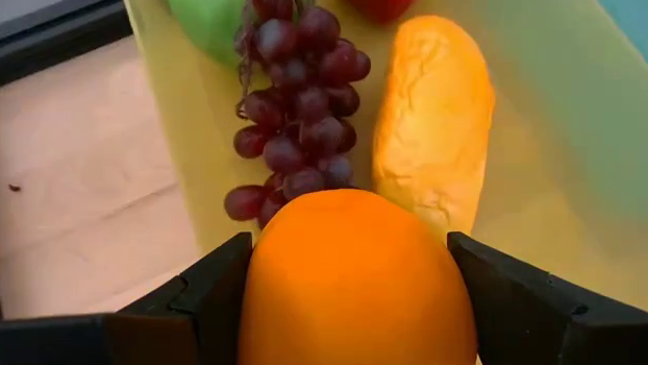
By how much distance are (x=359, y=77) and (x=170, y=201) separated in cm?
12.6

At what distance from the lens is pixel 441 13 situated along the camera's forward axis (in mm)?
213

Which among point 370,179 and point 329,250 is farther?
point 370,179

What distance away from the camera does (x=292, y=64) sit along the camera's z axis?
0.476 ft

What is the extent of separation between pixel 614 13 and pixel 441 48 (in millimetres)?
148

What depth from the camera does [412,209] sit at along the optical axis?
0.456 ft

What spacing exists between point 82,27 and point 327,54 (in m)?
0.171

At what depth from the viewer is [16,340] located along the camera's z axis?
3.5 centimetres

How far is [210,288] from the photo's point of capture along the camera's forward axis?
2.81 inches

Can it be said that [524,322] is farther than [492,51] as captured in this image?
No

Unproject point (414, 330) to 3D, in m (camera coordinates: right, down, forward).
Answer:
(0.020, 0.033, 0.074)

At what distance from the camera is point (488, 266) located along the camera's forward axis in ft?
0.277

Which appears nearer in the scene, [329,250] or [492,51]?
[329,250]

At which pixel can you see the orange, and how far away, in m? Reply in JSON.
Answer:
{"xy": [358, 283], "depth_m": 0.076}

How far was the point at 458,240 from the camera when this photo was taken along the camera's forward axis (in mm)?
101

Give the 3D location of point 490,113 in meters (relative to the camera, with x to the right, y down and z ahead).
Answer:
(0.077, -0.032, 0.156)

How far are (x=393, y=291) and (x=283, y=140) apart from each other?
3.31 inches

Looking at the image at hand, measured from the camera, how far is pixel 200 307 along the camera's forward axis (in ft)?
0.219
